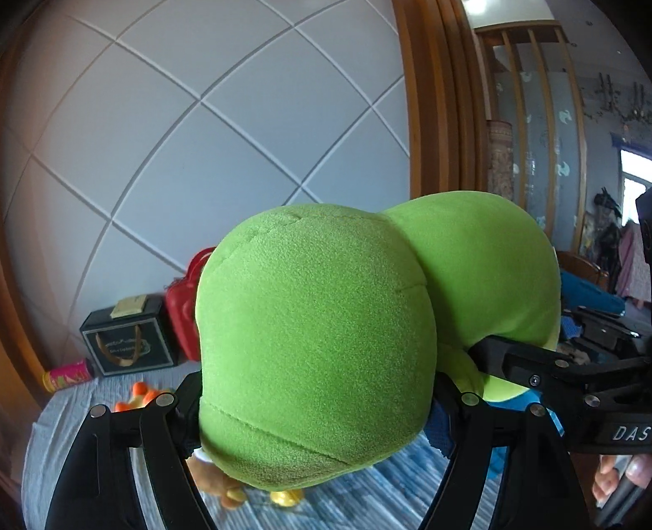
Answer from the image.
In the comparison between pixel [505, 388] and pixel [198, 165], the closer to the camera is pixel [505, 388].
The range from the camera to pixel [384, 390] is 6.8 cm.
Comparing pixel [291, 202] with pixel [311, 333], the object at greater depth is pixel [291, 202].
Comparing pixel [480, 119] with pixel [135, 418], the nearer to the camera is pixel [135, 418].
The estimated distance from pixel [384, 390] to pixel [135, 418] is 8.5 cm.
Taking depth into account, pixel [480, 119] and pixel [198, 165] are 120.8 cm apart.
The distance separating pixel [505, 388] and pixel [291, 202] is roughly 77.8 cm.
